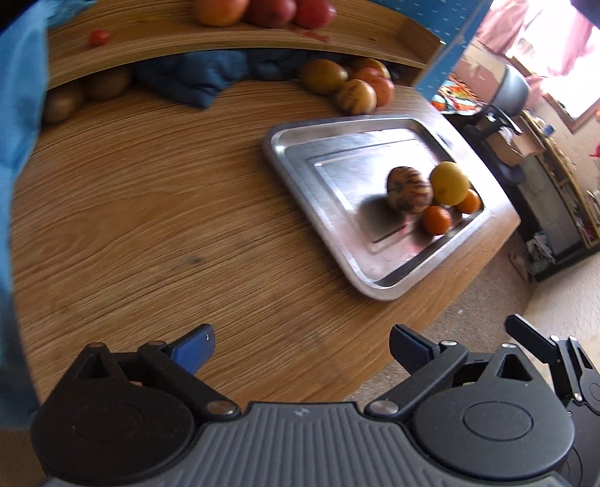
Prompt: Tell me: pixel (492, 315) or pixel (305, 97), which is nearer the camera?
Response: Pixel (305, 97)

Prompt: Tell me: pixel (222, 128) or pixel (322, 310), which is nearer the camera?
Response: Pixel (322, 310)

Prompt: Tell me: pixel (429, 248) or pixel (431, 124), which is nearer the camera?
Response: Pixel (429, 248)

